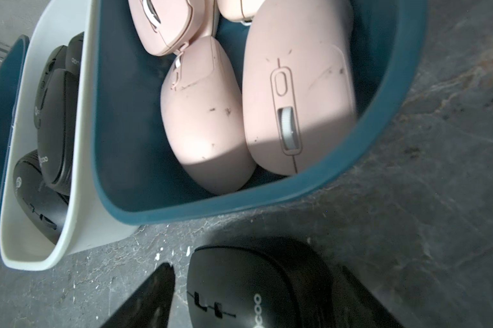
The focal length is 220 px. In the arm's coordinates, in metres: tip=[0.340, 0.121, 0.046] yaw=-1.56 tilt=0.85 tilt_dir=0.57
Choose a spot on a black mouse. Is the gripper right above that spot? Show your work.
Black mouse: at (42, 203)
Where the gripper would land: (255, 273)
Gap right in the picture: about -0.207 m
Gap up in the picture: about 0.027 m
Picture right, in the arm's axes = (cos(yaw), sin(yaw)) = (cos(-1.56), sin(-1.56)) = (0.011, -1.000)
Picture up, in the arm's axes = (-sin(yaw), cos(yaw)) = (1.000, 0.011)
Move = gap right * picture right + gap up * picture up = -0.207 * (0.011, -1.000) + 0.027 * (1.000, 0.011) = (0.025, 0.207) m
Goal = tip + move = (0.340, 0.121) + (0.025, 0.207) = (0.365, 0.328) m
Distance to move = sqrt(0.025^2 + 0.207^2) = 0.209 m
Lined up (within 0.02 m)? 0.209 >= 0.02, so no
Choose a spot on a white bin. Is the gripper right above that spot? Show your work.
White bin: at (91, 228)
Where the gripper would land: (255, 273)
Gap right in the picture: about -0.123 m
Gap up in the picture: about 0.012 m
Picture right, in the arm's axes = (cos(yaw), sin(yaw)) = (cos(-1.56), sin(-1.56)) = (0.011, -1.000)
Picture up, in the arm's axes = (-sin(yaw), cos(yaw)) = (1.000, 0.011)
Move = gap right * picture right + gap up * picture up = -0.123 * (0.011, -1.000) + 0.012 * (1.000, 0.011) = (0.011, 0.123) m
Goal = tip + move = (0.340, 0.121) + (0.011, 0.123) = (0.351, 0.244) m
Distance to move = sqrt(0.011^2 + 0.123^2) = 0.123 m
Lined up (within 0.02 m)? 0.123 >= 0.02, so no
